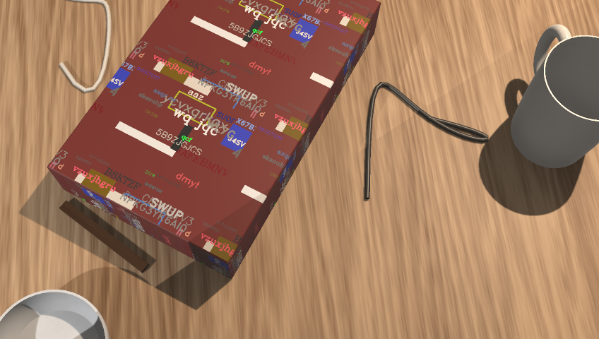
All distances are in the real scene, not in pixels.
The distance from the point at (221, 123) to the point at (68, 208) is 5.5 inches.
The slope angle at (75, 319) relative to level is 0°.
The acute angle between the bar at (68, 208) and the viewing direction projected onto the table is 57°.
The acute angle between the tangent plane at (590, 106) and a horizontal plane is 86°.
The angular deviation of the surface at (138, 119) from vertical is 90°.
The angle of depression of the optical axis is 67°.
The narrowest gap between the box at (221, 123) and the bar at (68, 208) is 0.3 inches.
